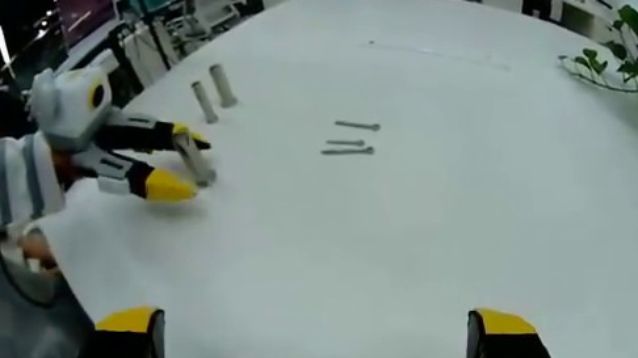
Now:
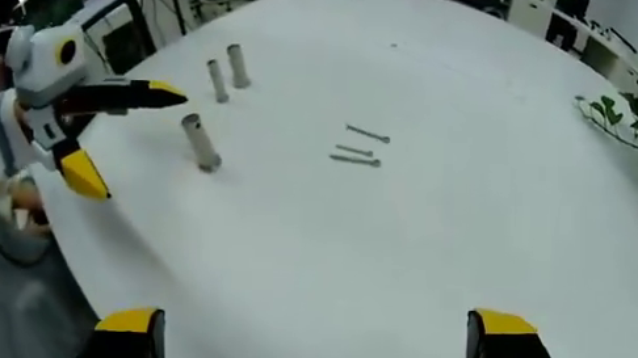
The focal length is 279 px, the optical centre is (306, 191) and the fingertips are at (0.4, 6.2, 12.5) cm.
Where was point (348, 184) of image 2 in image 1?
[343, 177]
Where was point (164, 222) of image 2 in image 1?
[165, 242]
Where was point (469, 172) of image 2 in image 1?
[464, 144]
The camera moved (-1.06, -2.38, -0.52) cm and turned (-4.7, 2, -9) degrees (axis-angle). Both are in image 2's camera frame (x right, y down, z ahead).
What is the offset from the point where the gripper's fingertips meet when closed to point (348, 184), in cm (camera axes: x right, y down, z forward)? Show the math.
In image 1: (343, 177)
Lens distortion: small
Corrected for the turn = (343, 177) rotated by (4.7, -2, 9) degrees = (337, 159)
Disparity in y = 159 - 184 = -25 px
Pixels from centre = 159 - 191 = -32 px
Depth = (focal length × move down - pixels from centre × move ahead) / disparity = (279 × (-2.38) - (-32) × (-0.52)) / (-25) = (-664.02 - 16.64) / (-25) = -680.66 / (-25) = 27.2 cm
Right of the camera = (x - centre x) × depth / focal length = (348 - 306) × 27.2 / 279 = 4.1 cm
Down from the camera = (y - centre y) × depth / focal length = (184 - 191) × 27.2 / 279 = -0.7 cm
From the fingertips = (right, down, depth) - fingertips = (4.1, -0.7, 27.2) - (0.4, 6.2, 12.5) = (3.7, -6.9, 14.7) cm
Would closing now pinch that exact spot? no
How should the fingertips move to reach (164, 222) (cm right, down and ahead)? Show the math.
In image 1: (165, 242)
Lens distortion: significant, but it mostly cancels in the depth
Corrected for the turn = (165, 242) rotated by (4.7, -2, 9) degrees = (149, 196)
Disparity in y = 196 - 222 = -26 px
Pixels from centre = 196 - 191 = 5 px
Depth = (focal length × move down - pixels from centre × move ahead) / disparity = (279 × (-2.38) - 5 × (-0.52)) / (-26) = (-664.02 - (-2.6)) / (-26) = -661.42 / (-26) = 25.4 cm
Right of the camera ≈ -14.2 cm
Down from the camera ≈ 3.1 cm
From the fingertips = (right, down, depth) - fingertips = (-14.2, 3.1, 25.4) - (0.4, 6.2, 12.5) = (-14.6, -3.1, 12.9) cm
Would closing now pinch that exact spot? no
